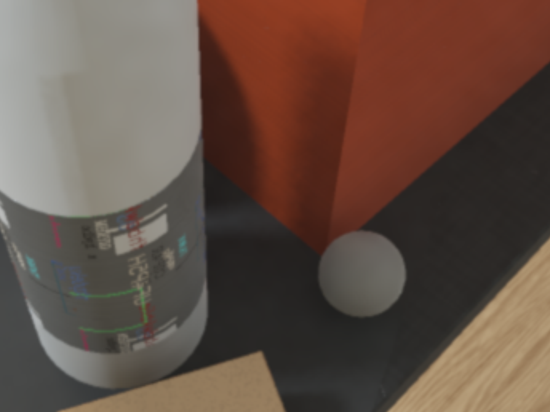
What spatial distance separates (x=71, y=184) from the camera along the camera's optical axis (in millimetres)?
354

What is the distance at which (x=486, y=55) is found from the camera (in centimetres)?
53.4

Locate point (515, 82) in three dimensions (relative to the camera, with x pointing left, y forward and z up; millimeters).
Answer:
(-137, 603, 70)

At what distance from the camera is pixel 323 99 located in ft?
1.485

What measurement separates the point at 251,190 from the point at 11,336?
14.9 cm

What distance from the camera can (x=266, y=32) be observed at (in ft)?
1.488

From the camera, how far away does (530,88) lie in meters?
0.616

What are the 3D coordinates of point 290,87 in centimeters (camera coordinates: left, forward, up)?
(-0.7, 46.6, 5.3)

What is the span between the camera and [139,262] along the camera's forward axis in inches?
16.04

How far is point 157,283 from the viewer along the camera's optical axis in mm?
428

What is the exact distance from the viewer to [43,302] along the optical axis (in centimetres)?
44.1

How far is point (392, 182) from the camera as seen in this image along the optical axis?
1.807 feet

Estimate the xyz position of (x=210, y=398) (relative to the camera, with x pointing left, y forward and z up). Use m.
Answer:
(0.028, 0.445, -0.084)
